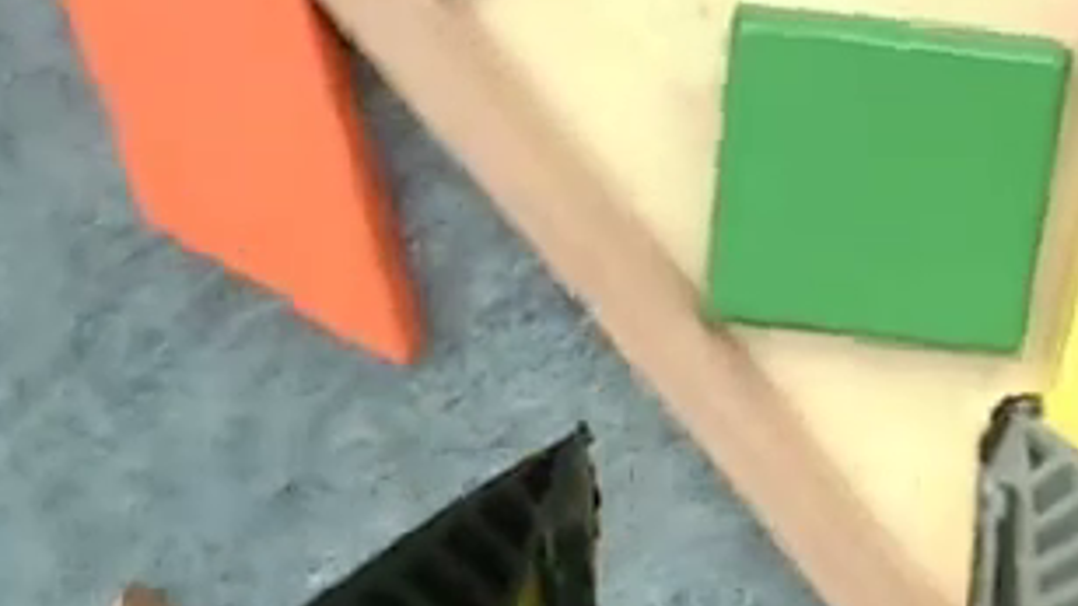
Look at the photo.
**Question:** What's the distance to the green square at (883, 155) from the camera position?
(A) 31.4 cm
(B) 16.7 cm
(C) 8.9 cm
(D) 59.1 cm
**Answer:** B

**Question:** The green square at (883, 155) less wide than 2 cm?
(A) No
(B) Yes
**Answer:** A

